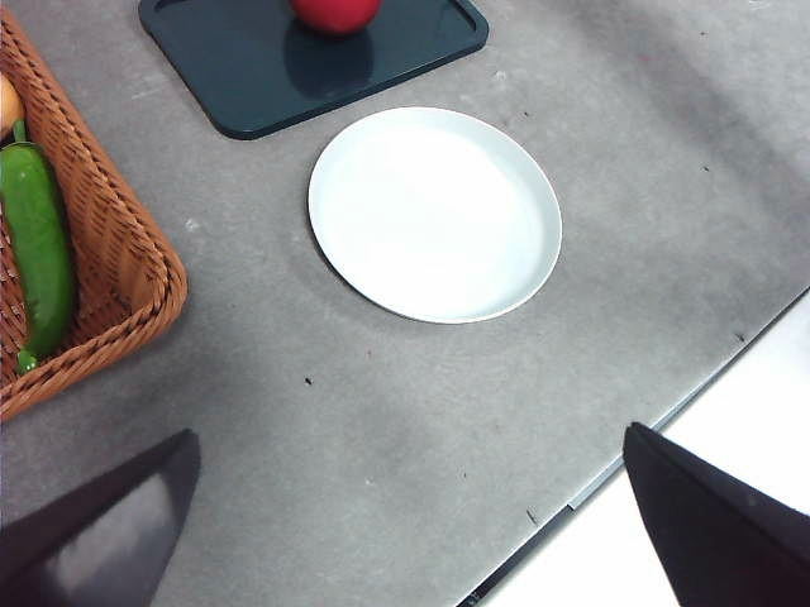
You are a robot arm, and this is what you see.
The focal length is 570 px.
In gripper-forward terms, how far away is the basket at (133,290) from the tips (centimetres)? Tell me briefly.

About 20.9 cm along the axis.

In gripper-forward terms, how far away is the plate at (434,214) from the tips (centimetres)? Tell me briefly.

About 32.2 cm along the axis.

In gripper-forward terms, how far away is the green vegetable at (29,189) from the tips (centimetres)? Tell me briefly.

About 23.3 cm along the axis.

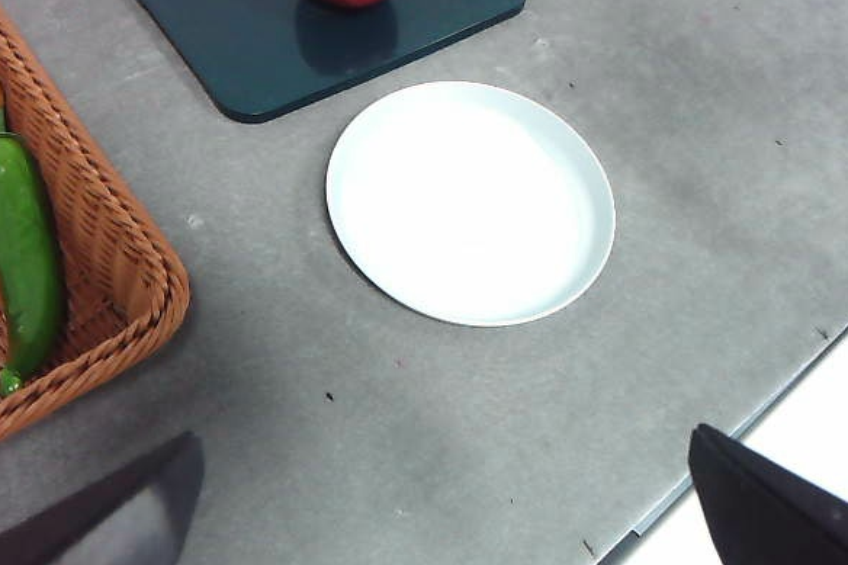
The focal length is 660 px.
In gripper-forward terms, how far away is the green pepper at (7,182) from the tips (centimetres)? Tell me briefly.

About 23.4 cm along the axis.

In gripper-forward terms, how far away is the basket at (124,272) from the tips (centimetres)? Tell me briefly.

About 21.0 cm along the axis.

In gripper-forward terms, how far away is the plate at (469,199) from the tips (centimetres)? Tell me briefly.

About 32.3 cm along the axis.

